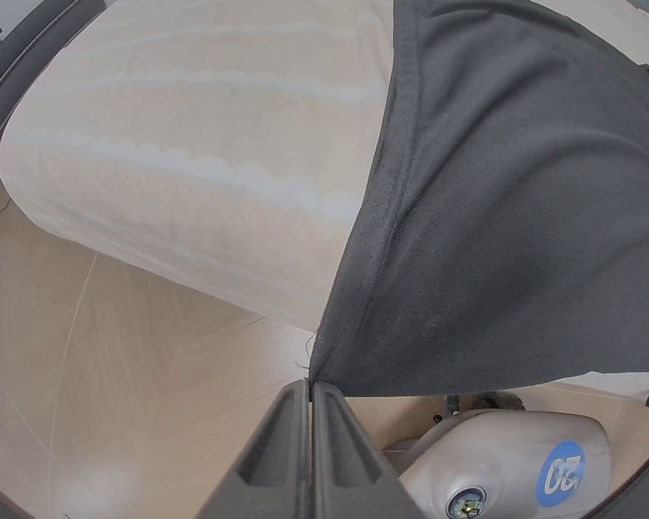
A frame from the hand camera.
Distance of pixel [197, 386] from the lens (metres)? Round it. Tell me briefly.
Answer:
In this image, the depth of pixel [197, 386] is roughly 0.50 m.
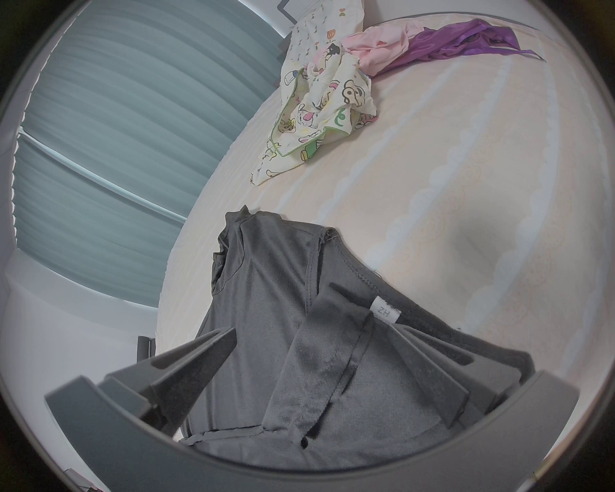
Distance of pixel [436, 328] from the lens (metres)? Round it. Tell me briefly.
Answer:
In this image, the depth of pixel [436, 328] is roughly 0.08 m.
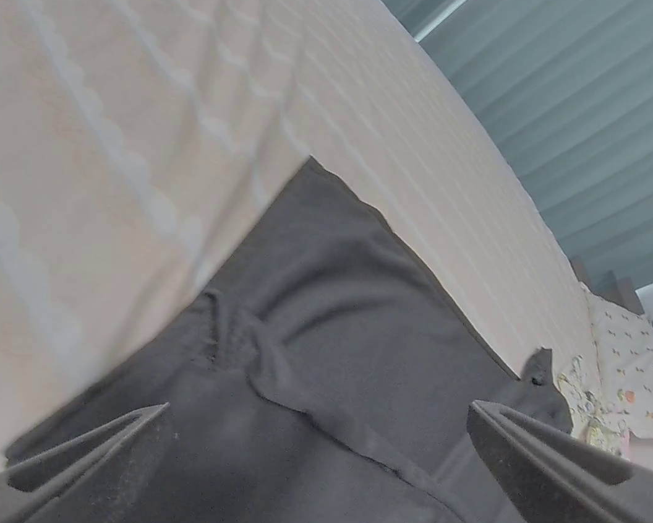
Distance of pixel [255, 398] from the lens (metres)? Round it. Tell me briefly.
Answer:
In this image, the depth of pixel [255, 398] is roughly 0.15 m.
